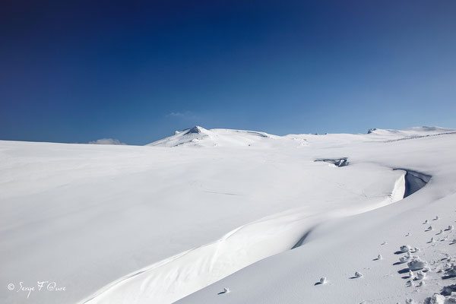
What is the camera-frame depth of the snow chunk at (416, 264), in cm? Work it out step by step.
Edge pixels: (407, 264), (427, 264)
Physical span across the view ≈ 24.4 cm
Span in the image = 427 - 407 = 20 px
Focal length ≈ 230 px
Distance from the camera = focal length * physical span / span in the image = 230 * 24.4 / 20 = 280.6 cm
